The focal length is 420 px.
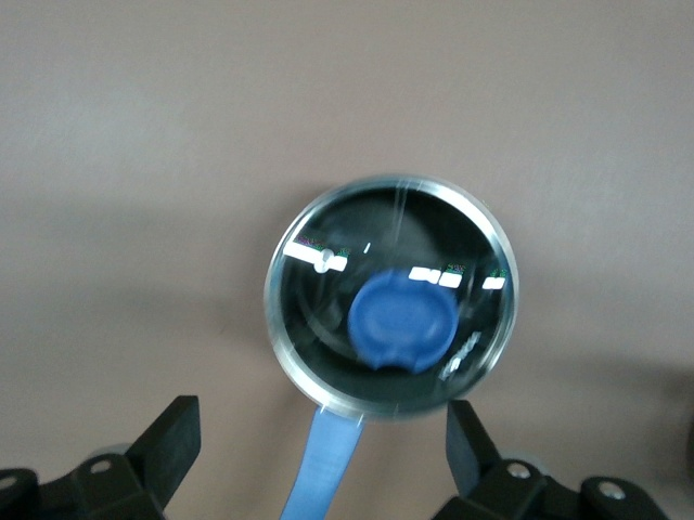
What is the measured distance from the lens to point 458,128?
35.4 centimetres

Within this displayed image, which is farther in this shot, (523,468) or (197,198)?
(197,198)

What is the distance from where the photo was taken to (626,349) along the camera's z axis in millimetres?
379

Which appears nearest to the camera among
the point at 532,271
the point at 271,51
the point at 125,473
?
the point at 125,473

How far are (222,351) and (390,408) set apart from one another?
0.17m

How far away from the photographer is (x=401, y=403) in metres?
0.30

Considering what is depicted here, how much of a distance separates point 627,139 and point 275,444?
0.41 meters

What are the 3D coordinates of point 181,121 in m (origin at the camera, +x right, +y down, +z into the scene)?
(-0.142, -0.120, 0.352)

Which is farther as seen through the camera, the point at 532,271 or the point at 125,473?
the point at 532,271

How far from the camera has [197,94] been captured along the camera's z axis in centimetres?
35.0

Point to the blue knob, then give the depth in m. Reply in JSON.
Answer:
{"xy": [402, 324], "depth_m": 0.239}

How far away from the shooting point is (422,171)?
35.8 cm

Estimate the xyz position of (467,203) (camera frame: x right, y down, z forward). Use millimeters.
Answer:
(77, -40, 274)

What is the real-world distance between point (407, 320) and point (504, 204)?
180 millimetres

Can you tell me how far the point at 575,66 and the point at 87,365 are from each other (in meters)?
0.50

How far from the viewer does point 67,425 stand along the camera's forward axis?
0.39 metres

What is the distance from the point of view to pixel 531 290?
0.37 meters

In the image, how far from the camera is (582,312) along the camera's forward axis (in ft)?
1.23
